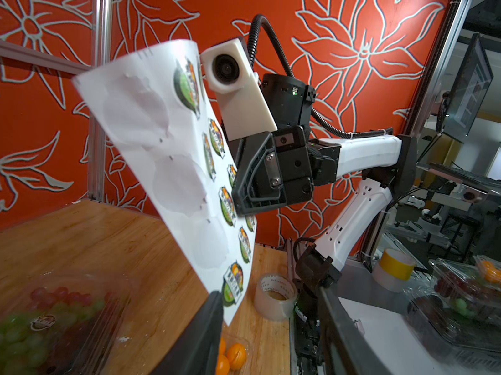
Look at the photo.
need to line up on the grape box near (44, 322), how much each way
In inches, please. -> 11.6 inches to the left / 7.6 inches down.
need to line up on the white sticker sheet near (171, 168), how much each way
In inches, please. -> 1.6 inches to the left / 2.1 inches up.
